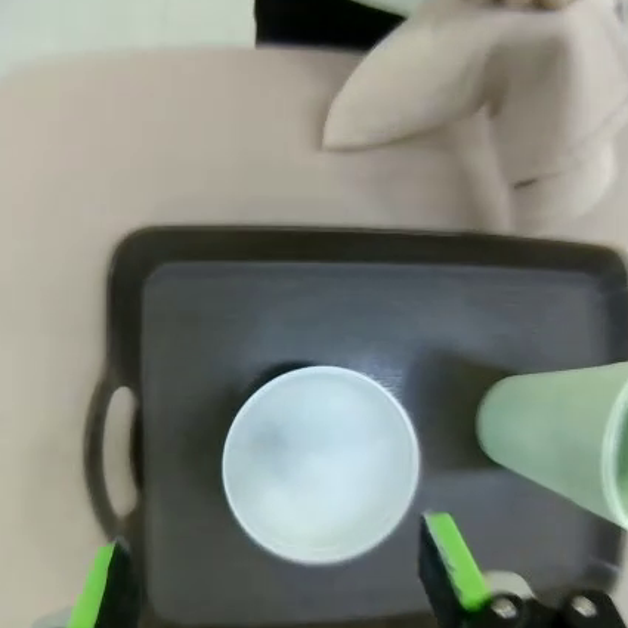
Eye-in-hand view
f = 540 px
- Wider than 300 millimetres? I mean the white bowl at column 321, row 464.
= no
